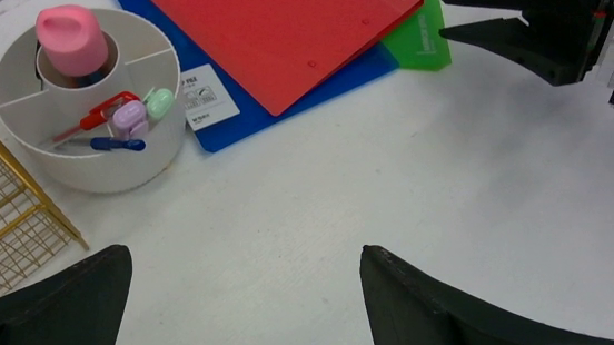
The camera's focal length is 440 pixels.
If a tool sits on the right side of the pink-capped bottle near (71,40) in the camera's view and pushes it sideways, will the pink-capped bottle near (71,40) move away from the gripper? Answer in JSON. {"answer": "yes"}
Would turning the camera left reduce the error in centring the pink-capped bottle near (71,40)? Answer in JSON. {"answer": "yes"}
